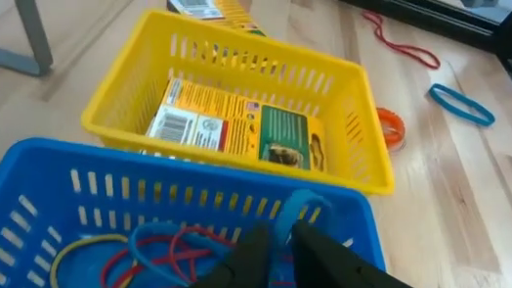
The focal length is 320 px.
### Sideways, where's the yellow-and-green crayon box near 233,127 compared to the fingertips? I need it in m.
For the yellow-and-green crayon box near 233,127: 0.025m left.

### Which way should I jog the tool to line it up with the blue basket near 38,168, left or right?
Hmm, left.

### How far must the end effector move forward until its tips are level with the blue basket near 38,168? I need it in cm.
2.3cm more.

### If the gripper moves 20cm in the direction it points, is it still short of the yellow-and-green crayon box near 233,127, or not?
no

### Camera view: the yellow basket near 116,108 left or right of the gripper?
Left!

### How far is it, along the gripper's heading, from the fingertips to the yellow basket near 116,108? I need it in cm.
Looks like 6.8cm.

